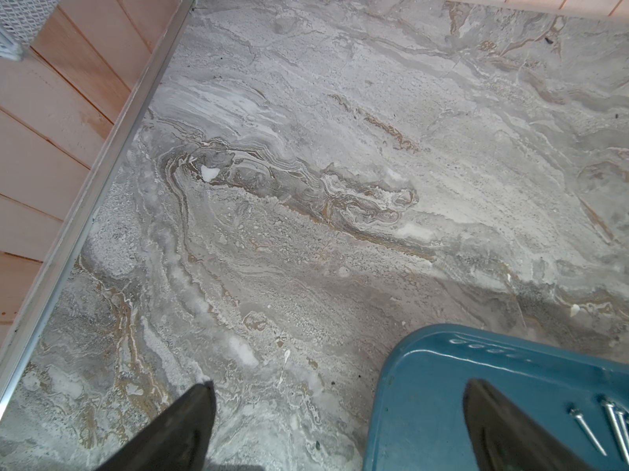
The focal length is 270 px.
Measured along the approach axis, the fingertips are short of the screw located at (575, 413) by 3 in.
Laterally, the screw located at (575, 413) lies away from the gripper tips by 8 in to the right.
In the wrist camera image, the vertical offset of the screw located at (575, 413) from the gripper's pointing line is 5 in down.
